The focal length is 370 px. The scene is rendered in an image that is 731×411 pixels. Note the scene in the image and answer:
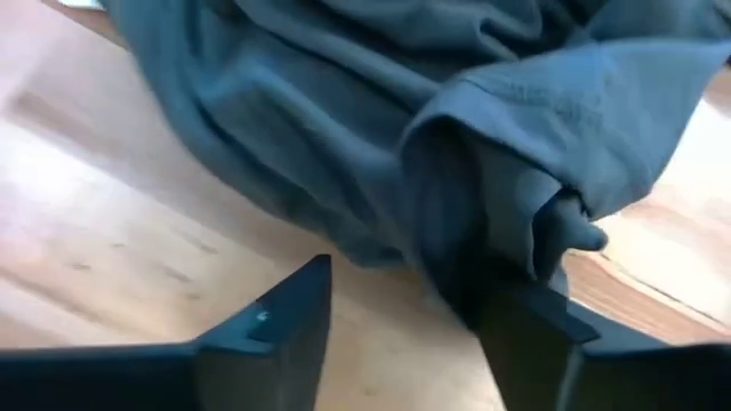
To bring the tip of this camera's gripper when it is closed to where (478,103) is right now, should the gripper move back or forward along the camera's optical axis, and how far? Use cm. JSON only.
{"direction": "back", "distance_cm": 2.1}

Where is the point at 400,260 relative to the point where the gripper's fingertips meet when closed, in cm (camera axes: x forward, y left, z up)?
(3.1, 0.0, -0.2)

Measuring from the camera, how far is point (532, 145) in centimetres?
8.6

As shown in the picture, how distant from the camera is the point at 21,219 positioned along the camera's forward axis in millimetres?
128

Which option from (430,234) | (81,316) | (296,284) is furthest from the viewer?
(81,316)

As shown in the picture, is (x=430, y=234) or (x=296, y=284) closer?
(x=296, y=284)

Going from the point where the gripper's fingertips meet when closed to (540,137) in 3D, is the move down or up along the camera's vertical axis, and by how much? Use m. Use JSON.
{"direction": "up", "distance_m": 0.035}

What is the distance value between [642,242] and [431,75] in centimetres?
12.1

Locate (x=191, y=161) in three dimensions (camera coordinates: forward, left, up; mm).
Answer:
(139, 68, 17)

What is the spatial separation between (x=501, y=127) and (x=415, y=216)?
0.032 meters

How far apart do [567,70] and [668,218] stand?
4.84 inches

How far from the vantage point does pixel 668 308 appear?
163mm

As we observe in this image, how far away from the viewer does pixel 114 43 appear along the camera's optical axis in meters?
0.140

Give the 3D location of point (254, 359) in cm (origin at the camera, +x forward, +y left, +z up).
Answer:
(4.9, 1.6, -2.0)

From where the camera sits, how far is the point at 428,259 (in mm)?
105

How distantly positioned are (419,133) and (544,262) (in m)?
0.048

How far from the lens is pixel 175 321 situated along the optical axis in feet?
0.431

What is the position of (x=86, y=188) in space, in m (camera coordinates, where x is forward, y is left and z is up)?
(0.132, 0.103, 0.007)

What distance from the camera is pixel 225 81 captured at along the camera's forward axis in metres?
0.133

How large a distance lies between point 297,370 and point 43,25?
0.161 meters

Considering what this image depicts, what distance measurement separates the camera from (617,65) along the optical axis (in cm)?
9.5

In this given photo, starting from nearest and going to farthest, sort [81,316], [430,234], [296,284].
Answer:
[296,284], [430,234], [81,316]

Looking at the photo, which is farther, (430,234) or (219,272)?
(219,272)

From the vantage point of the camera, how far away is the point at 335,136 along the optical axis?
12.4 centimetres

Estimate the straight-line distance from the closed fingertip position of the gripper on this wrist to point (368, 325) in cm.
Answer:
4.4

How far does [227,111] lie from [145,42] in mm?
42

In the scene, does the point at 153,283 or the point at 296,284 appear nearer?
the point at 296,284
